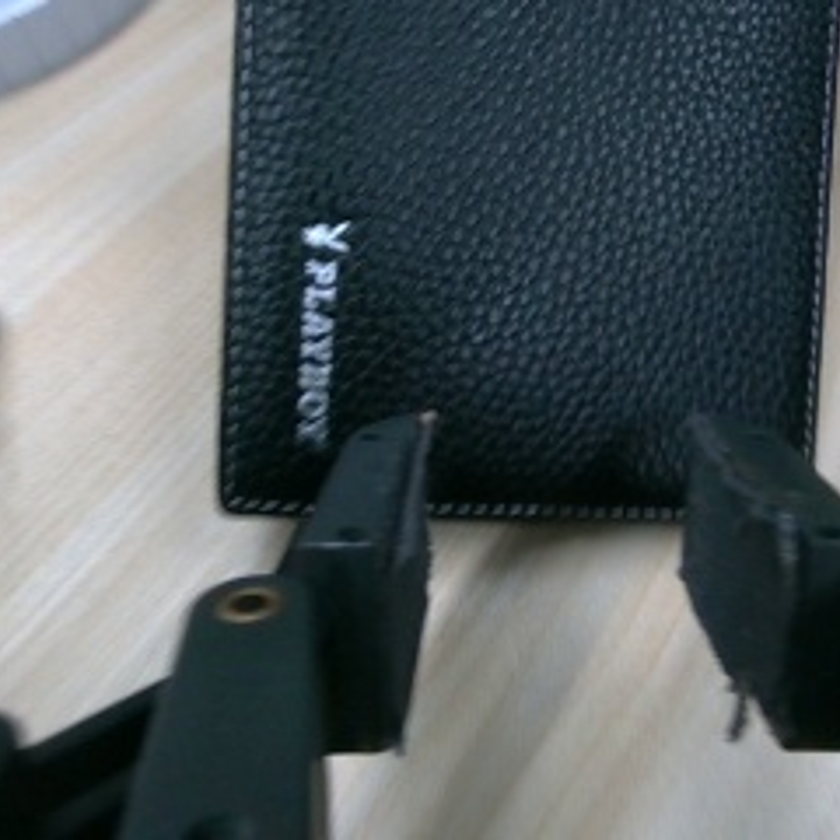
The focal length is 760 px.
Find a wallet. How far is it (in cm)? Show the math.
Pixel: (526, 246)
Edges: (230, 249), (825, 264)
Span in the image = √((825 - 230)² + (264 - 249)²) = 595 px
Actual span ≈ 10.5 cm
Depth = focal length · actual span / span in the image = 760 · 10.5 / 595 = 13.4 cm
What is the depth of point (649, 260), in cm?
13.3
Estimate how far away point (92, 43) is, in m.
0.197
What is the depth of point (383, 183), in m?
0.127
